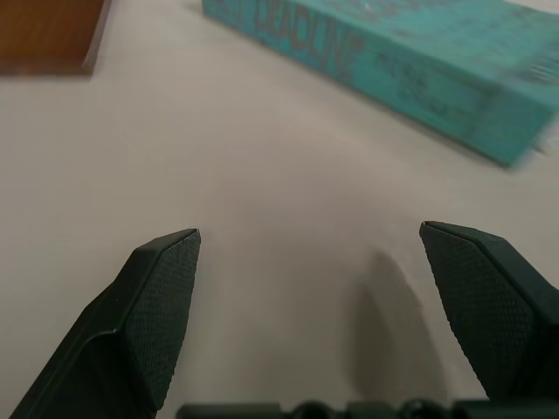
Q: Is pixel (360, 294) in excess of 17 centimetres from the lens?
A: No.
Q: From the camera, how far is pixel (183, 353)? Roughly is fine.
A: The depth of pixel (183, 353) is 8 centimetres.
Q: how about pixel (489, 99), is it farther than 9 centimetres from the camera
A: Yes.
